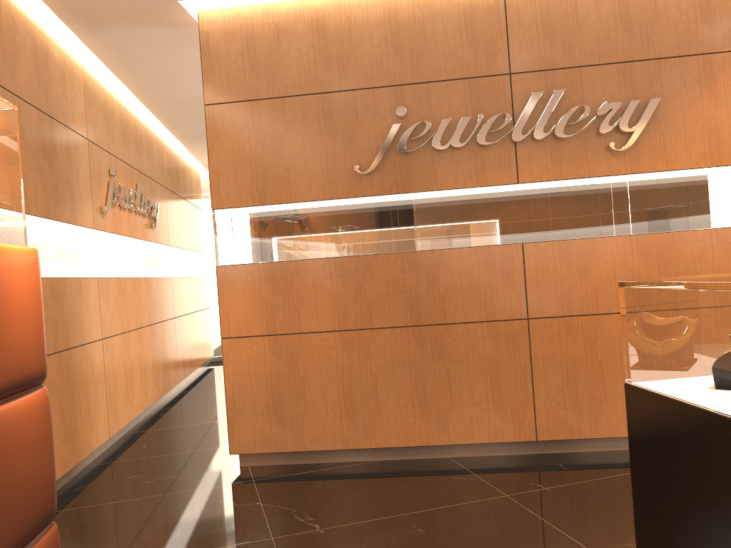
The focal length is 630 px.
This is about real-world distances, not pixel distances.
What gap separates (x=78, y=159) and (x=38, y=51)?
2.93 feet

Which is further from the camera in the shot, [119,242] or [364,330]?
[119,242]

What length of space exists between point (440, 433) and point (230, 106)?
2.72 metres

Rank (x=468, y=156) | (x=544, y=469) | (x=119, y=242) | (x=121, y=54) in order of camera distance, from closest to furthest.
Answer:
(x=544, y=469) < (x=468, y=156) < (x=121, y=54) < (x=119, y=242)

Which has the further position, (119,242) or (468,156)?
(119,242)

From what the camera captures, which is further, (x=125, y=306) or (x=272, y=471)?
(x=125, y=306)

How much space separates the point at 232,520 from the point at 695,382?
8.53 feet

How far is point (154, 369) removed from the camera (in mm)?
6865

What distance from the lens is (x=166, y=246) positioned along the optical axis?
7.90 meters

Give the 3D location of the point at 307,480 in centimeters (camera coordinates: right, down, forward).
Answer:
(-38, 135, 413)

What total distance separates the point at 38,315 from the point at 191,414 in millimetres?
4589

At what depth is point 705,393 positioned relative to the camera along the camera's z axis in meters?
1.85

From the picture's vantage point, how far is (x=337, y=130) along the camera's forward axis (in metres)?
4.41

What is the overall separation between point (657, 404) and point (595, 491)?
1.68 metres

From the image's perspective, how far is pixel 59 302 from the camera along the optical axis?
443 centimetres

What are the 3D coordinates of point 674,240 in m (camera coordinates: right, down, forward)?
(2.05, -0.22, 4.19)

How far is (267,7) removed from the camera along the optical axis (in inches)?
175

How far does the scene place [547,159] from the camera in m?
4.27

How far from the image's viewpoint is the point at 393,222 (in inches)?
172

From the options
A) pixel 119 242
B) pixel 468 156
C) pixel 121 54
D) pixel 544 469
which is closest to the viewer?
pixel 544 469

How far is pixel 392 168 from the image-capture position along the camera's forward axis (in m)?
4.37

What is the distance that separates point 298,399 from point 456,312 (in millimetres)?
1261

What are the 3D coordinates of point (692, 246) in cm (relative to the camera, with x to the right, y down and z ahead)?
(216, -18, 418)
